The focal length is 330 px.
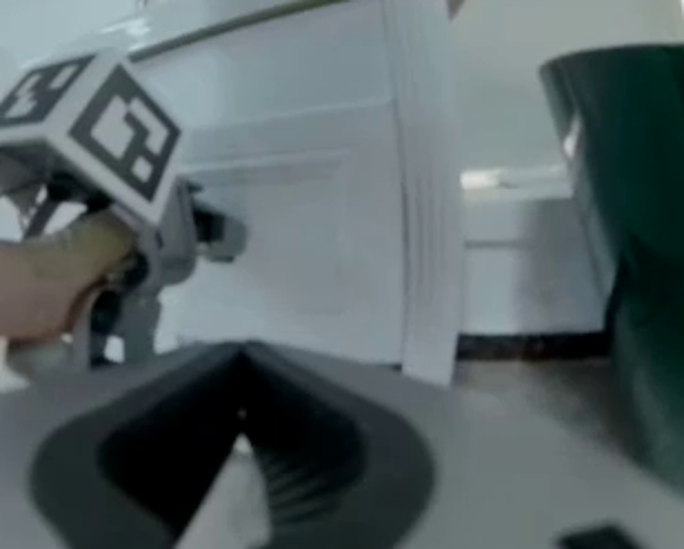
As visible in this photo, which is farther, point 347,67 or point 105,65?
point 347,67

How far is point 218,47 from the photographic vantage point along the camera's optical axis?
251 millimetres

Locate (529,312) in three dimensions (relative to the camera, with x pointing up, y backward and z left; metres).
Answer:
(-0.109, -0.870, -0.476)

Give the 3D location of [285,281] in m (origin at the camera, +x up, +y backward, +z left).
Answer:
(-0.008, -0.347, 0.057)

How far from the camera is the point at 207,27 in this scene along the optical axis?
0.766ft

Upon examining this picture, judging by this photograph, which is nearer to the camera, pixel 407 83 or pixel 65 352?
pixel 65 352

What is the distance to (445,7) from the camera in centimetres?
21.3

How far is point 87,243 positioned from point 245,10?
0.24 m

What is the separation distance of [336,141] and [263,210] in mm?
99

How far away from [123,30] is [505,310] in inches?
38.16

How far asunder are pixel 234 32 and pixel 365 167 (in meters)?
0.18

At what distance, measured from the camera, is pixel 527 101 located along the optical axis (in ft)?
2.56

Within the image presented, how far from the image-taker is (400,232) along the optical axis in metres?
0.31

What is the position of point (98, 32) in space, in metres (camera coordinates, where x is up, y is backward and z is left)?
(0.264, -0.237, 0.262)

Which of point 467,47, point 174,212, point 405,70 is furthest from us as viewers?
point 467,47

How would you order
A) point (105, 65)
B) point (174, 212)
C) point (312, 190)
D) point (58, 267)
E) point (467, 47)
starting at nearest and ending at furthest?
1. point (105, 65)
2. point (58, 267)
3. point (174, 212)
4. point (312, 190)
5. point (467, 47)

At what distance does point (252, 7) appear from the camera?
222 mm

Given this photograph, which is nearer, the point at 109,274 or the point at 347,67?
the point at 109,274

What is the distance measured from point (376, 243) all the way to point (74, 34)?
125.1 centimetres

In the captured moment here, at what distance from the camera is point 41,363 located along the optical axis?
12.6 cm

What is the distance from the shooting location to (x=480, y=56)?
74.5 centimetres

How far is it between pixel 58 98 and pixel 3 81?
5.789 feet

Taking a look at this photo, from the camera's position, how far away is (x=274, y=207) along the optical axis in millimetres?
314
